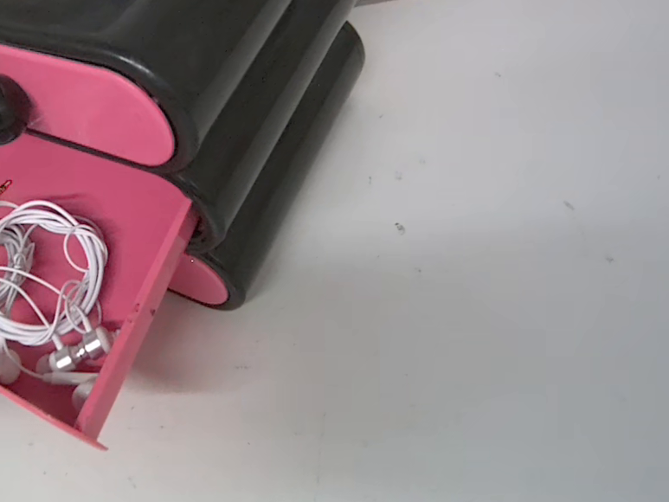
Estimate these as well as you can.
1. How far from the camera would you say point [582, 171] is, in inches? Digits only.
15.7
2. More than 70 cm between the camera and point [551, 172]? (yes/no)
No
